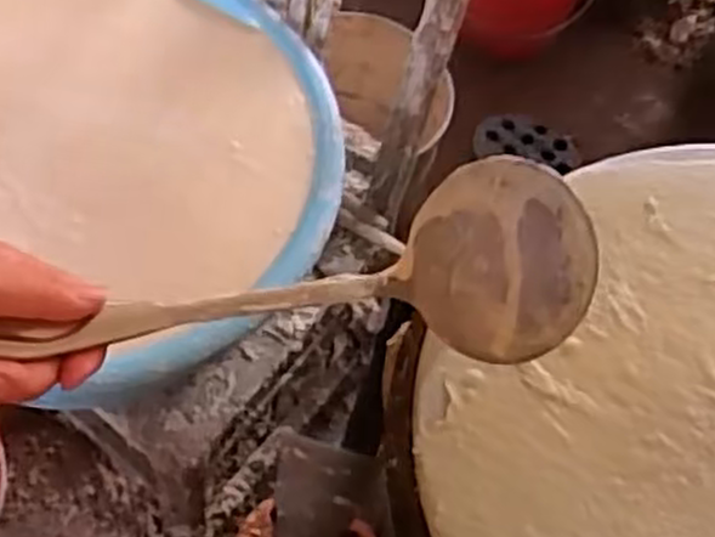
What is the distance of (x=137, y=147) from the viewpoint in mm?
919

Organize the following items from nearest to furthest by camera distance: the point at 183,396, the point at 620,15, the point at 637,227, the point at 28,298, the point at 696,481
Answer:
1. the point at 28,298
2. the point at 696,481
3. the point at 637,227
4. the point at 183,396
5. the point at 620,15

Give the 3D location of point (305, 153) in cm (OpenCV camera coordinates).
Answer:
(-5.2, -11.0, 91.2)

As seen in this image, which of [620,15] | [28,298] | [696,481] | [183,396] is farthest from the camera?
[620,15]

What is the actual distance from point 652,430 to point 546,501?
0.225ft

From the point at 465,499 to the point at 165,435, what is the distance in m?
0.515

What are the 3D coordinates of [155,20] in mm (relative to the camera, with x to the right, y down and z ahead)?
(-215, -264, 996)

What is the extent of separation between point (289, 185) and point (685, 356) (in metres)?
0.445

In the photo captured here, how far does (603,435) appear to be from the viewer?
1.679 ft

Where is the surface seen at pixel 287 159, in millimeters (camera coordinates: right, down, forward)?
(-69, -103, 906)

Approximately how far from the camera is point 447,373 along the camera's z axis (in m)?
0.522

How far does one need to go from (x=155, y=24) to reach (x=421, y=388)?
2.054 ft

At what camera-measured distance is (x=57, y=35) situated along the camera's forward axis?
980 mm

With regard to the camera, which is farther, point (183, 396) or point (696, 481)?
point (183, 396)

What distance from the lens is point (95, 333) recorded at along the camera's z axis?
1.309 feet

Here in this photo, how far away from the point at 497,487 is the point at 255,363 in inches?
21.11

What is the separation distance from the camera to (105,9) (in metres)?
0.999

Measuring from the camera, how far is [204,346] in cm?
79.3

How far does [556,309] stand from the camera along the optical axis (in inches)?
17.75

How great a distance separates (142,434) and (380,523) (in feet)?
1.190

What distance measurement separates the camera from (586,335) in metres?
0.542

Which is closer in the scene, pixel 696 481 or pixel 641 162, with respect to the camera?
pixel 696 481

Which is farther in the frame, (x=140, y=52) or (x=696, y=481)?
(x=140, y=52)
